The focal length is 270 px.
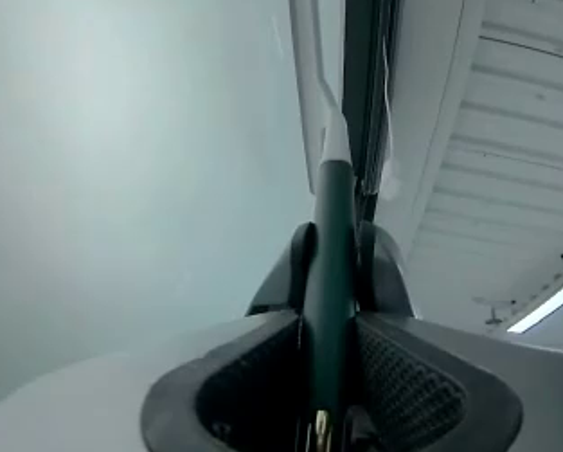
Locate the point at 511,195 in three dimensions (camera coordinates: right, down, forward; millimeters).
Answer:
(1627, -168, 1508)

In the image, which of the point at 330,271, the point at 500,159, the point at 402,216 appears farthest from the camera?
the point at 402,216

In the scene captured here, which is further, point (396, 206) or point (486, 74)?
point (396, 206)

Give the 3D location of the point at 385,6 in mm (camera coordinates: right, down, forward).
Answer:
(161, -357, 332)

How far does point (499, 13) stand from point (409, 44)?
21.27 inches

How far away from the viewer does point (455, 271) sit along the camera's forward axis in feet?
7.72

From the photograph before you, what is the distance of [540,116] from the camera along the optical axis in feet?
3.44

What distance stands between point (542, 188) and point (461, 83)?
43.54 inches

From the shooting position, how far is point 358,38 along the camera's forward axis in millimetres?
421

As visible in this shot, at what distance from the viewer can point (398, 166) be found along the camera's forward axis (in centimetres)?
149.3

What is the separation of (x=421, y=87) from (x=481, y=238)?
1.54m

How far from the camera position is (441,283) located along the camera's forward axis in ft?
8.53

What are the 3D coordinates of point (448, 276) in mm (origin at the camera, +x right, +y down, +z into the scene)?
(1679, 566, 2458)

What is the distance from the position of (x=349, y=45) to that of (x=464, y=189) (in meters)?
1.68

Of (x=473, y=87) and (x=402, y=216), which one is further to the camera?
(x=402, y=216)

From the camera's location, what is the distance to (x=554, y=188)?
4.293ft

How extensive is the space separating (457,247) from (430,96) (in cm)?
154.7

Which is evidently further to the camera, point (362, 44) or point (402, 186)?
point (402, 186)

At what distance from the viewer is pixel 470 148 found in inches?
55.14

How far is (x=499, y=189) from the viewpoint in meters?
1.52

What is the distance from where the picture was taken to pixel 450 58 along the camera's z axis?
92.2 centimetres

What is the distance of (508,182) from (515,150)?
271mm

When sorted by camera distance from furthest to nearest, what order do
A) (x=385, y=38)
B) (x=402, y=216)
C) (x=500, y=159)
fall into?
1. (x=402, y=216)
2. (x=500, y=159)
3. (x=385, y=38)
